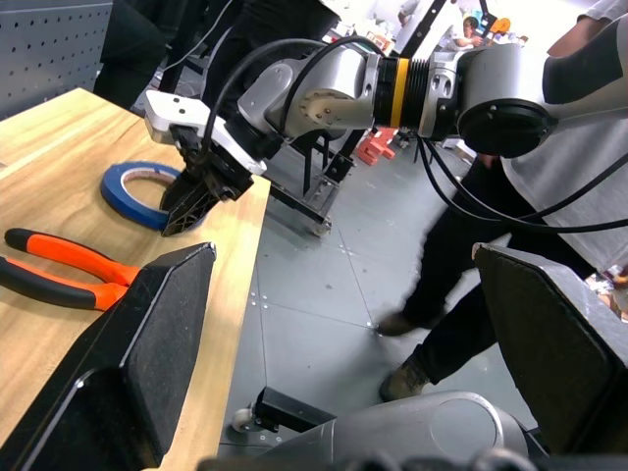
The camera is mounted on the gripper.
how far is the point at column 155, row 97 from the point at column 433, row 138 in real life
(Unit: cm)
About 23.9cm apart.
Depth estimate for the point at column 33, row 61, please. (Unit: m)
The depth is 0.458m.
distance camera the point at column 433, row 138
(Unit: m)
Close to 0.317m.
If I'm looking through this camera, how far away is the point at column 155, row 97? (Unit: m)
Estimated at 0.334m.
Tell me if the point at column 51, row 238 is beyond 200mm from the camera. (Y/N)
Y.
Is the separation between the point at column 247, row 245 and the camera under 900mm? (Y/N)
Y.
